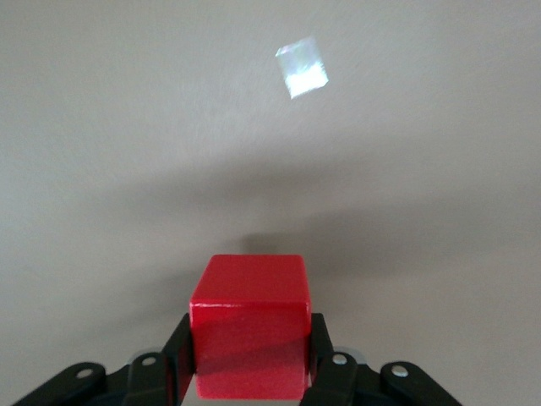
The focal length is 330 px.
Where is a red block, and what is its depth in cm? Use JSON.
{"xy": [250, 309], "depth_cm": 13.3}
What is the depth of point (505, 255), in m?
0.234
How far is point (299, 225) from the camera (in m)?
0.225
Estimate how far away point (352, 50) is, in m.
0.201
